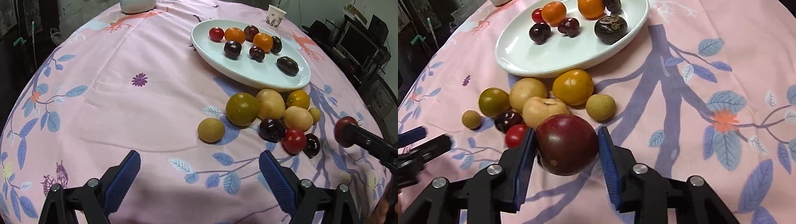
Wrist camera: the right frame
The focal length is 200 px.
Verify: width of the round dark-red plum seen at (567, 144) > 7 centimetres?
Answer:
no
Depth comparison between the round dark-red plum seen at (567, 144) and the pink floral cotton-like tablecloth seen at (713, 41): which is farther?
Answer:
The pink floral cotton-like tablecloth is deeper.
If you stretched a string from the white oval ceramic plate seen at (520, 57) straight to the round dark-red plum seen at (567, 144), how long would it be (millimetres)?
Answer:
About 229 millimetres apart.
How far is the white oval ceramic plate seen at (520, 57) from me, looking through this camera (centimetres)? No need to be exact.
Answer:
The camera is 31 centimetres from the white oval ceramic plate seen at (520, 57).
